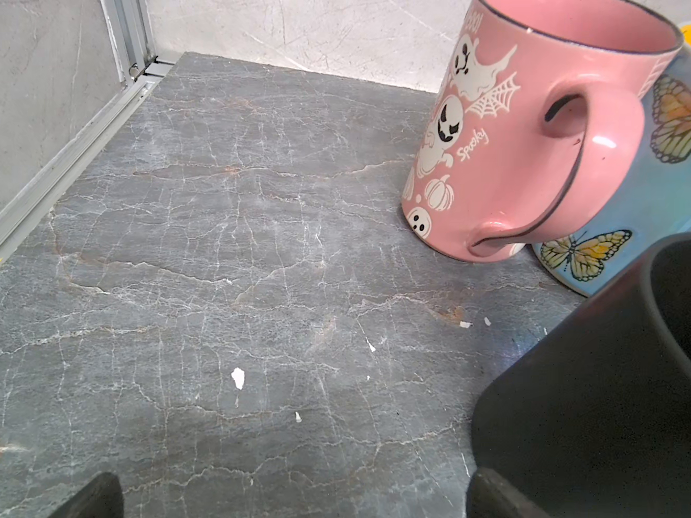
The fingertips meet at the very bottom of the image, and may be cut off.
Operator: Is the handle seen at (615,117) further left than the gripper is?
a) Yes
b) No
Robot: b
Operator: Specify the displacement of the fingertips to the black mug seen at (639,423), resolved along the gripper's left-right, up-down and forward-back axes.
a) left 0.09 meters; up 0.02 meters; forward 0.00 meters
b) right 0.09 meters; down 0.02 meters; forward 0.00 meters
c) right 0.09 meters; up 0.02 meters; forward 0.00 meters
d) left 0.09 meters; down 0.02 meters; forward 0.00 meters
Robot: c
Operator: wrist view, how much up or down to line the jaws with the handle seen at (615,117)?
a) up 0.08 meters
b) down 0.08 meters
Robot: a
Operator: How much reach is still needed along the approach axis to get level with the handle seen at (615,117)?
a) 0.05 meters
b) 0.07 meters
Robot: b
